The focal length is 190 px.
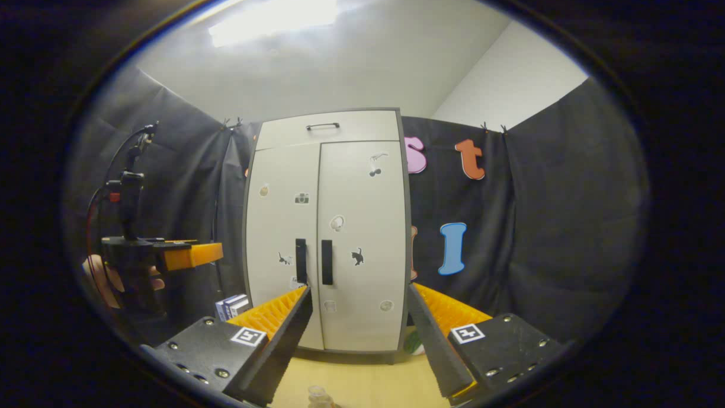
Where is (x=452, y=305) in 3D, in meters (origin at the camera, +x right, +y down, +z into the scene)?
(0.063, 0.078, 0.102)

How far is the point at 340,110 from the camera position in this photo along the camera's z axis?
62.6 cm

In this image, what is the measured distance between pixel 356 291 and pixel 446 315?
1.462ft

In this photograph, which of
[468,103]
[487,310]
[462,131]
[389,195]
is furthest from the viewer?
[468,103]

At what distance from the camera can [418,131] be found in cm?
99.9

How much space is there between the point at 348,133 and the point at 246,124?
772 mm

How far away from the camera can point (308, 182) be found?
555 millimetres

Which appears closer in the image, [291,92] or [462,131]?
[462,131]

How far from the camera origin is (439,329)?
77 millimetres

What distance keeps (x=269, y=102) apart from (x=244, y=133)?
1438 mm

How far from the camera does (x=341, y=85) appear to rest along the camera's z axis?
181.4cm

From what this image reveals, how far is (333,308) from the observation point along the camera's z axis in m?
0.477

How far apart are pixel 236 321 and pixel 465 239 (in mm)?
1015

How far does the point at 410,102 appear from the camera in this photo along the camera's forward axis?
2.178 metres

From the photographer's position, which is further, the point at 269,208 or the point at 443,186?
the point at 443,186

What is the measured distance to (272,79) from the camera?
148.5cm

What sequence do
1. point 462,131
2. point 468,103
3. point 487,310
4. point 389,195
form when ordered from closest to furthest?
1. point 389,195
2. point 487,310
3. point 462,131
4. point 468,103

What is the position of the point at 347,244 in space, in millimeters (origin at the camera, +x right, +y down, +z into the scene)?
(-40, 128, 513)

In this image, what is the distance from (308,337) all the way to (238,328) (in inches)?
23.14

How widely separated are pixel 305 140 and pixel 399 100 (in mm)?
2135

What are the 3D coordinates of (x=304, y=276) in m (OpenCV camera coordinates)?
(-0.167, 0.237, 0.490)

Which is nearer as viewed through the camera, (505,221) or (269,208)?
(269,208)

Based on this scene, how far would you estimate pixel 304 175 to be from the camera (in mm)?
561
